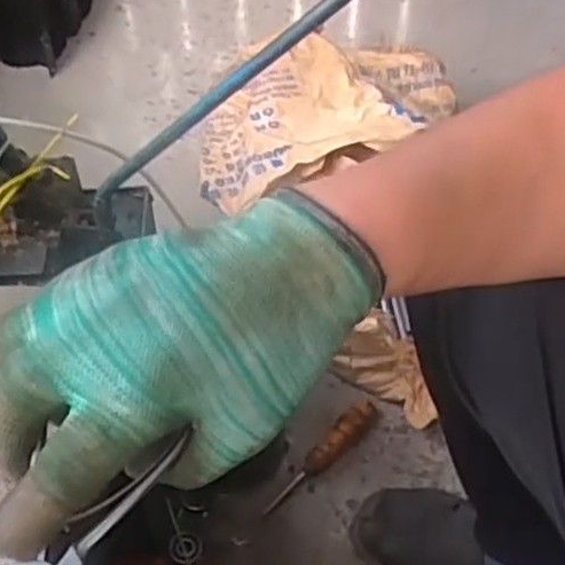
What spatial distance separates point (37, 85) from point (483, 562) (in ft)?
3.588

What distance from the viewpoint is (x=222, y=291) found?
29.4 centimetres

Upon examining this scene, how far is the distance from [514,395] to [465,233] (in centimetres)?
20.8

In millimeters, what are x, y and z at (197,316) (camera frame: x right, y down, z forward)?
(-31, 13, 285)

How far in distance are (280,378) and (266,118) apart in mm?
767

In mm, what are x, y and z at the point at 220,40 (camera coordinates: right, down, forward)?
(-121, -473, 1527)

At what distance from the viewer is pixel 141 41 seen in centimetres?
153.0

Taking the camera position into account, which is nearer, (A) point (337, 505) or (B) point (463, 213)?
(B) point (463, 213)

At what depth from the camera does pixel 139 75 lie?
4.737 feet

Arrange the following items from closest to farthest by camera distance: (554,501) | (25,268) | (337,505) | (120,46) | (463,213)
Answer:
(463,213) → (554,501) → (25,268) → (337,505) → (120,46)

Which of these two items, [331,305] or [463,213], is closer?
[331,305]

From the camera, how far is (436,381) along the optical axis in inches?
26.43

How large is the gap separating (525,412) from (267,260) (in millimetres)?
294

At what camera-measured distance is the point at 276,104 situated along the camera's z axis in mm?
1054

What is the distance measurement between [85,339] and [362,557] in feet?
2.156

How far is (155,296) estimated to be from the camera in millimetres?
289

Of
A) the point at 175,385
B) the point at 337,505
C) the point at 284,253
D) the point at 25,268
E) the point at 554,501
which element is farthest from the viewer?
the point at 337,505

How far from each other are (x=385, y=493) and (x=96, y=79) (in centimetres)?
93.9

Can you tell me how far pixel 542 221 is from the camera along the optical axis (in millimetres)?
377

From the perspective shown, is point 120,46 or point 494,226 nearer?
point 494,226

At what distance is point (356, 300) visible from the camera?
0.318 meters

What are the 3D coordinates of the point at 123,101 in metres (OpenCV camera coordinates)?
(-0.286, -0.325, 1.398)

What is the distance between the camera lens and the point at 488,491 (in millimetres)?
707
